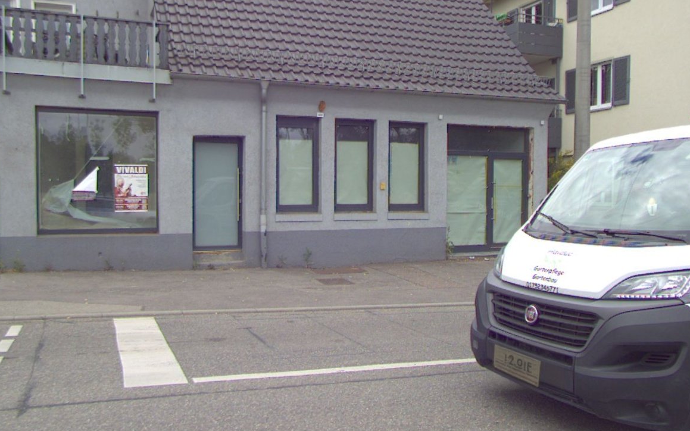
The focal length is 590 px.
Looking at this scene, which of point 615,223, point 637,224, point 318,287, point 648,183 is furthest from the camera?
point 318,287

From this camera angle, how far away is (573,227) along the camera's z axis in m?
4.46

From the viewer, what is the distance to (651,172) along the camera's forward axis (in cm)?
472

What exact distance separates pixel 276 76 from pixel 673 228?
27.4 ft

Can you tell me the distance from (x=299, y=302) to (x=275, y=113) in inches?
190

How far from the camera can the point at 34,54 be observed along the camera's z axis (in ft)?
30.8

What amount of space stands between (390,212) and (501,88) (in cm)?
374

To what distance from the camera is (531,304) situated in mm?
4123

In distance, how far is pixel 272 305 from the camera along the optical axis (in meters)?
7.89

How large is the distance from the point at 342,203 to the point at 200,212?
300 cm

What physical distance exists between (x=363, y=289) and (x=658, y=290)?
5968 mm

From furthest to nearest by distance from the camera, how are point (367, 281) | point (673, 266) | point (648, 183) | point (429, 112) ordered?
point (429, 112)
point (367, 281)
point (648, 183)
point (673, 266)

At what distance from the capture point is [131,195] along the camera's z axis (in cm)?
1050

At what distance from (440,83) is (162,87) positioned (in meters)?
6.02

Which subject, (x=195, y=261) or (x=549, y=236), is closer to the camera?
(x=549, y=236)

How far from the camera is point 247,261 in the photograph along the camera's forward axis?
11.3 meters

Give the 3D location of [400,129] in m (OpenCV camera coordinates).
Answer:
(1.20, -1.81, 12.94)

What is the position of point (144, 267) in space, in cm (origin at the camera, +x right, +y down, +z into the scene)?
(-352, 88, 1002)

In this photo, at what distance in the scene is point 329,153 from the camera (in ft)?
39.8

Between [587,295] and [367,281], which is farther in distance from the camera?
[367,281]

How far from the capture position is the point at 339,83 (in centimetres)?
1182

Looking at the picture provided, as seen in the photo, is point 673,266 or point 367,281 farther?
point 367,281

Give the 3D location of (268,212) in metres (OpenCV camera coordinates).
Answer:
(-1.53, -0.05, 11.52)
